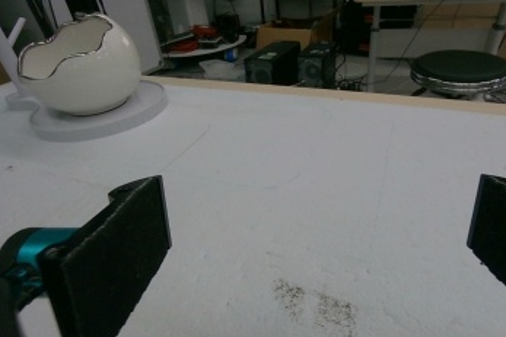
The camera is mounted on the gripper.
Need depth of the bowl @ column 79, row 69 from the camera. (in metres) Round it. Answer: 0.34 m from the camera.
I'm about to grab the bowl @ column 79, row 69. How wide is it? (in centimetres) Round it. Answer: 12 cm or so.
